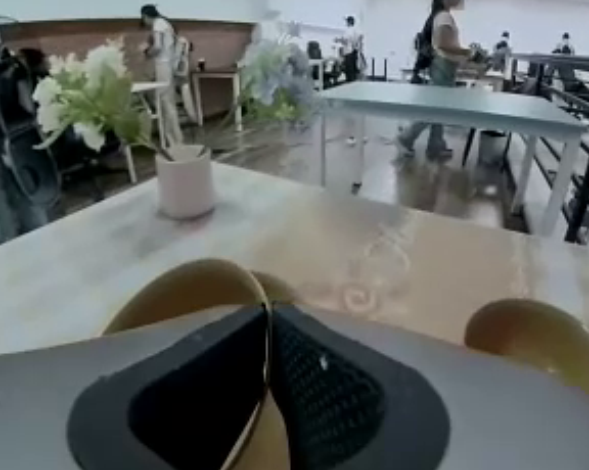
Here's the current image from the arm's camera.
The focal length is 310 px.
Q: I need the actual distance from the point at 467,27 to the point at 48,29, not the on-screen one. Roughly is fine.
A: 17 feet
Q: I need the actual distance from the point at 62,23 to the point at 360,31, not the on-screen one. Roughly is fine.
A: 14 feet
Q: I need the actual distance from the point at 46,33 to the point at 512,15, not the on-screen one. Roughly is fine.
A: 18 feet
